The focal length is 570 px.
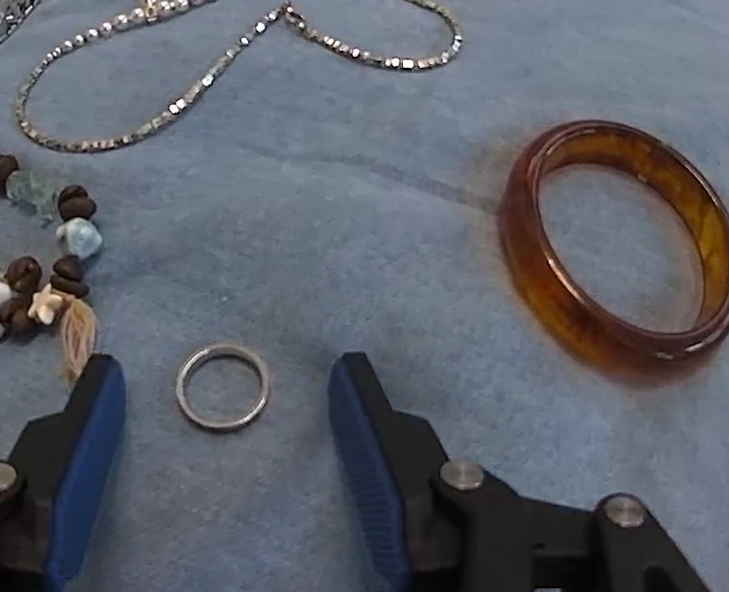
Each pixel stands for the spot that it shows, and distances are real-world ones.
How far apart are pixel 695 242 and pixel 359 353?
107 millimetres

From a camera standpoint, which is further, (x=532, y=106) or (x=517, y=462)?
(x=532, y=106)

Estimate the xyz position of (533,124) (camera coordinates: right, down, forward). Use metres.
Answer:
(0.052, -0.049, 0.161)

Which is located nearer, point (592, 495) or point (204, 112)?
point (592, 495)

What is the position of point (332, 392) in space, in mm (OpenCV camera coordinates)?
(-6, 20, 117)

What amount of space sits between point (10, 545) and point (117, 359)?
66 millimetres

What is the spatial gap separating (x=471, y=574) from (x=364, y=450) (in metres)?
0.034

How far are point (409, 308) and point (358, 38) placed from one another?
0.314 ft

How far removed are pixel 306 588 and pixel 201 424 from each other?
41 mm

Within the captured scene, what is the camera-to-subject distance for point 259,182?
0.144 meters

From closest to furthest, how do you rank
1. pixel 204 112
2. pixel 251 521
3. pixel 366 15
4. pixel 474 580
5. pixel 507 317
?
pixel 474 580 < pixel 251 521 < pixel 507 317 < pixel 204 112 < pixel 366 15

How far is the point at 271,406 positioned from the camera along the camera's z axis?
0.119m

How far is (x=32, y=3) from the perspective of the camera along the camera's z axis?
18.2 centimetres

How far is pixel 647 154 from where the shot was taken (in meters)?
0.154

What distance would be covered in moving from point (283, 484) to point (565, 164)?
0.114 metres

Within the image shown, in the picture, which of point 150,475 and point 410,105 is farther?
point 410,105

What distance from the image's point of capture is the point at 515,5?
190 mm

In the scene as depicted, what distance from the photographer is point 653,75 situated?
0.181 metres

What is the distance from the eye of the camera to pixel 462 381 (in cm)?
12.4

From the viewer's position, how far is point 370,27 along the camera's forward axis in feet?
0.575

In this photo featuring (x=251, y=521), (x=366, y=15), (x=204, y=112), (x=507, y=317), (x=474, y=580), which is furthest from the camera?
(x=366, y=15)

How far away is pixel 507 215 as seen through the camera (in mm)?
141

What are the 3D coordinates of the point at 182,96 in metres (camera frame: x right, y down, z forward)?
(-0.053, -0.060, 0.157)
